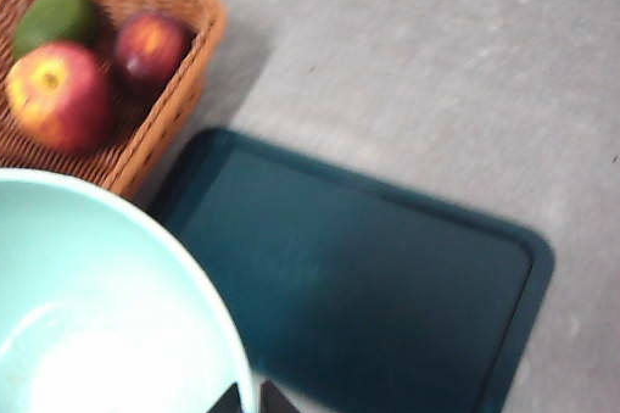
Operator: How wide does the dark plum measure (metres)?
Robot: 0.049 meters.
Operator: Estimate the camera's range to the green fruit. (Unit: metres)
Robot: 0.412 meters.
